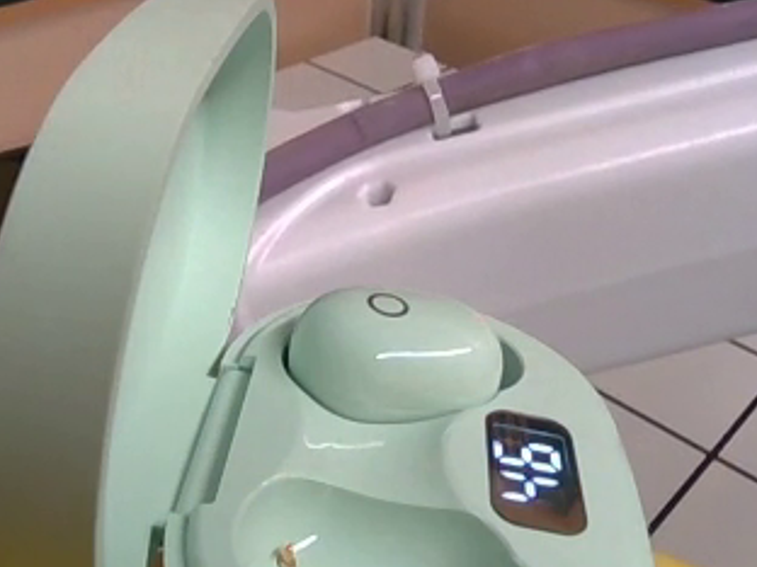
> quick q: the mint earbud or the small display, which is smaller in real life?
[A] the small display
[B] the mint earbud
[A]
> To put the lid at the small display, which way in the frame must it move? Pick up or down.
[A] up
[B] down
[B]
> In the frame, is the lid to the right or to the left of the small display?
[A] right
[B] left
[B]
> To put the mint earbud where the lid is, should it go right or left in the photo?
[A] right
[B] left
[B]
